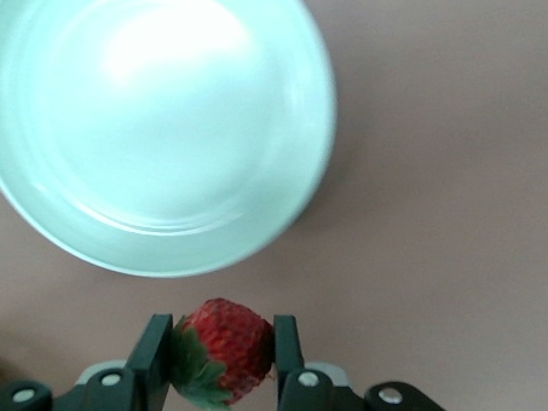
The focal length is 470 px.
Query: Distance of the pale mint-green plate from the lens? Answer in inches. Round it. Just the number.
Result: 11
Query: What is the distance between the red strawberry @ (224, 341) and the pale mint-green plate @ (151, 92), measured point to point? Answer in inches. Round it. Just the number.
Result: 7
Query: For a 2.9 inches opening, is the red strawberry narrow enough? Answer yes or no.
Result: Yes
